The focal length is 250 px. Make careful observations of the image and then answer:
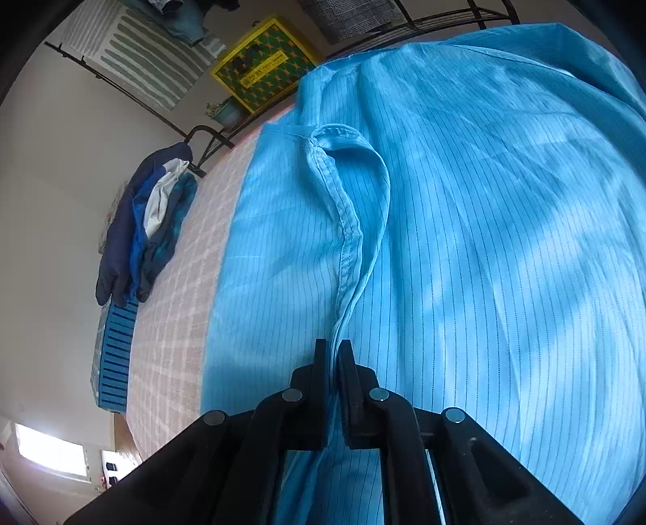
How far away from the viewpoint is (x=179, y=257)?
0.38m

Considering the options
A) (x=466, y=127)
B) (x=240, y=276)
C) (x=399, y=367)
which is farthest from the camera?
(x=240, y=276)

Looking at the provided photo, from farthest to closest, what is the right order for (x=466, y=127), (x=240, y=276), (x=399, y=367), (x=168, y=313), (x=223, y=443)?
(x=168, y=313), (x=240, y=276), (x=466, y=127), (x=399, y=367), (x=223, y=443)

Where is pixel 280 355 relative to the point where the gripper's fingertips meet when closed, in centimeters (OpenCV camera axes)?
(-3.0, 1.0, 2.0)

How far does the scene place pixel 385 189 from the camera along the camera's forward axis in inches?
5.87

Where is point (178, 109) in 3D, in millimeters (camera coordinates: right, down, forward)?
(-659, -768, 766)

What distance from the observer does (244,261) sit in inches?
7.94

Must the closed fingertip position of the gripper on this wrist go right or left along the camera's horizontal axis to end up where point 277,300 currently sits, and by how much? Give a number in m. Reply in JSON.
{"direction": "left", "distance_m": 0.034}

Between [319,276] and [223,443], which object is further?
[319,276]

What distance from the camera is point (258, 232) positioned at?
0.21m

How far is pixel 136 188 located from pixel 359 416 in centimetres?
54.8

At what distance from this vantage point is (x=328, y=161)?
6.40 inches

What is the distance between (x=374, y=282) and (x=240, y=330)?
0.345 feet

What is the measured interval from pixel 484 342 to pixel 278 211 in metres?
0.18

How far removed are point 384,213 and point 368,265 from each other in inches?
1.39

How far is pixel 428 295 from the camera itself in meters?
0.11

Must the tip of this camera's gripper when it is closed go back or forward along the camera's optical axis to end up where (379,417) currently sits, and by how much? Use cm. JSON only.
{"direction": "back", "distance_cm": 6.0}

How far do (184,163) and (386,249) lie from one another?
57.6cm

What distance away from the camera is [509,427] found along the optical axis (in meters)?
0.07

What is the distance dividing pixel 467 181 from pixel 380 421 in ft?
0.45

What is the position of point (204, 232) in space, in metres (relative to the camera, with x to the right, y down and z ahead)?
(-0.180, -0.072, 0.335)

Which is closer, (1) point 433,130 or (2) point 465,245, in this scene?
(2) point 465,245

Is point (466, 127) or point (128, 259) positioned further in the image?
point (128, 259)

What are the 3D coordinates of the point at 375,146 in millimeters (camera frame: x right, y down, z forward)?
(39, -105, 172)

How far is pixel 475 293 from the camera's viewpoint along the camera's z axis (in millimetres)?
102

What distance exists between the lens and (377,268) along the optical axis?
0.445ft

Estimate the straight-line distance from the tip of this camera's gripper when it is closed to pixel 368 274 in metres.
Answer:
0.05
